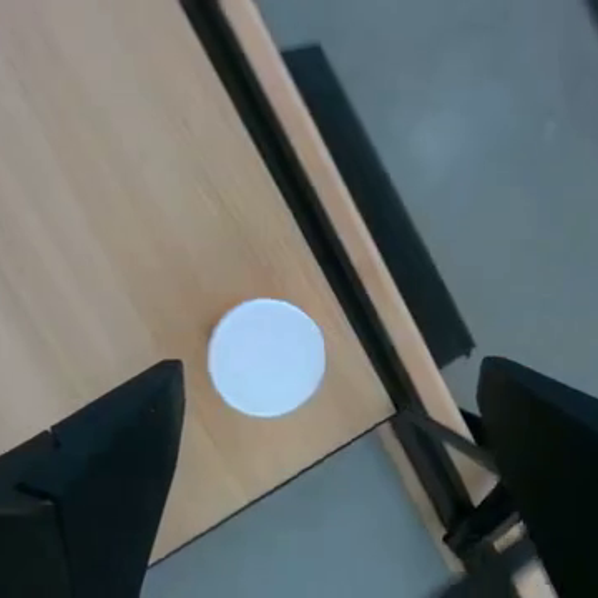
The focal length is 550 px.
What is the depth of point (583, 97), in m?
1.264
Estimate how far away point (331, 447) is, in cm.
28.2
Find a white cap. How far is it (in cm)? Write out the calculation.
Pixel: (266, 343)
Edges: (266, 299), (266, 416)
Span in the image = 416 - 299 = 117 px
True span ≈ 4.5 cm
Distance from the camera = focal length × true span / span in the image = 550 × 4.5 / 117 = 21.2 cm
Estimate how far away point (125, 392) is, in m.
0.090
